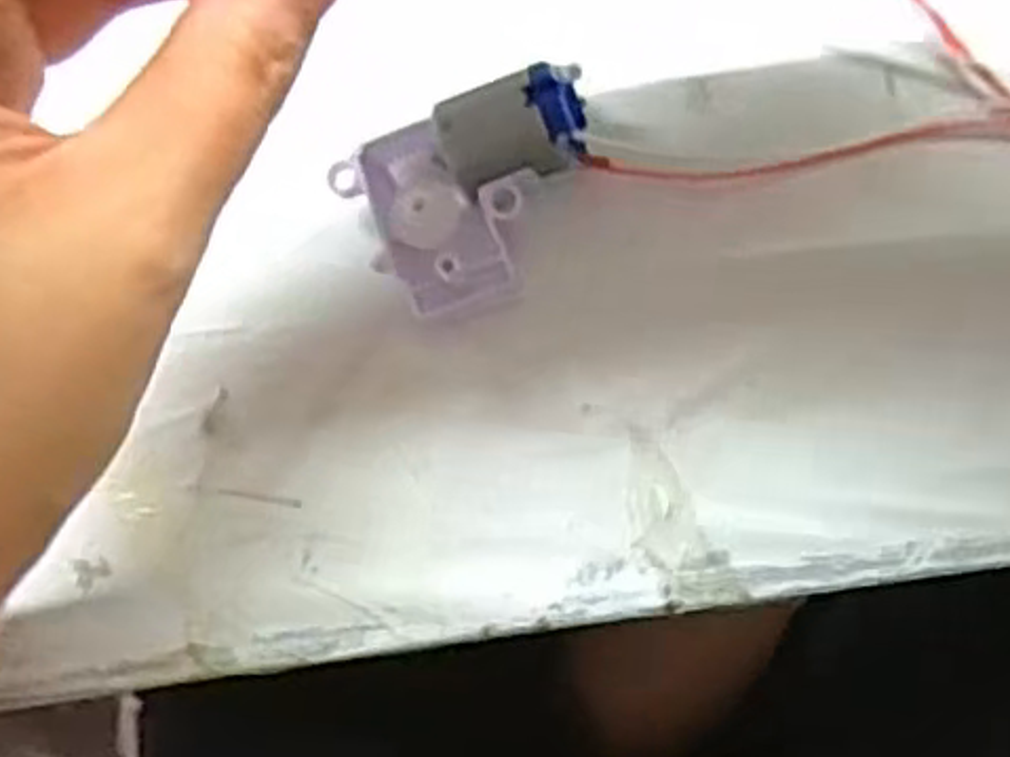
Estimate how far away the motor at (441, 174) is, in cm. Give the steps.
Edge pixels: (340, 197), (577, 69)
True size ≈ 5.2 cm
Apparent size = √((577 - 340)² + (197 - 69)²) = 269 px
Focal length ≈ 1200 px
Depth = focal length · true size / apparent size = 1200 · 5.2 / 269 = 23.2 cm
